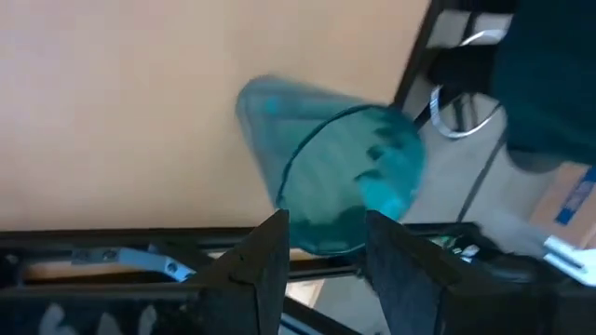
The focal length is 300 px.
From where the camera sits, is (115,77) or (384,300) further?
(115,77)

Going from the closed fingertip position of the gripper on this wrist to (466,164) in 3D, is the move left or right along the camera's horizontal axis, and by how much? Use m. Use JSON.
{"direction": "right", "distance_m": 0.886}

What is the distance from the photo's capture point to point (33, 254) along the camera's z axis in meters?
0.262

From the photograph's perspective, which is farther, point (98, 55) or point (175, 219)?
point (175, 219)

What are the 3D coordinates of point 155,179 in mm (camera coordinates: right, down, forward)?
(-145, 8, 301)

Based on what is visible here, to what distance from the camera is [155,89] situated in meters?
0.269

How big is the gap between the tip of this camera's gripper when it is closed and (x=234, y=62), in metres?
0.230

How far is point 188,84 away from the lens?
27.9 cm

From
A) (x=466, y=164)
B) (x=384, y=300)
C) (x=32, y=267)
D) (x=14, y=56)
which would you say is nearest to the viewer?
(x=384, y=300)

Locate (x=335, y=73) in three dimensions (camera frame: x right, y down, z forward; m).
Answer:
(0.040, -0.110, 0.343)

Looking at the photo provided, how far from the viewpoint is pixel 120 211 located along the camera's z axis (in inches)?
11.77

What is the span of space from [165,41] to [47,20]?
0.261 ft

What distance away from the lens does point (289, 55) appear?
31.0cm

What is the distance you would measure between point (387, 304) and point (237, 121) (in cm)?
26.2

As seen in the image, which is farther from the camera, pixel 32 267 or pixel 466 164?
pixel 466 164

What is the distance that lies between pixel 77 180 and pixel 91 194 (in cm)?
1.8

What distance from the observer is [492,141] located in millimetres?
1647

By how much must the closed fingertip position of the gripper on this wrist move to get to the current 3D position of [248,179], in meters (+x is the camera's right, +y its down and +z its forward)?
(-0.071, -0.010, 0.238)

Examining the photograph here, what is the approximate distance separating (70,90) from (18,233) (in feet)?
0.450

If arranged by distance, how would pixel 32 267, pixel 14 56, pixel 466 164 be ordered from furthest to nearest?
1. pixel 466 164
2. pixel 32 267
3. pixel 14 56

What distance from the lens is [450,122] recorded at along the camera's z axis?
4.644 feet

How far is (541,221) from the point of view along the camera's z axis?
2.246m

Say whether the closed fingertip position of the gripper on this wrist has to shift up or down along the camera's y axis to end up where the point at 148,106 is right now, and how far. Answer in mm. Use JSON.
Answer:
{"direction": "up", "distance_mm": 78}

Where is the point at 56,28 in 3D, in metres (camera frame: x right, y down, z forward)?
(-0.183, -0.107, 0.223)

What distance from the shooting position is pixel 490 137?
5.318 ft

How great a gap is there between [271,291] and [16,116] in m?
0.280

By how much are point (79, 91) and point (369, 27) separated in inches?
11.45
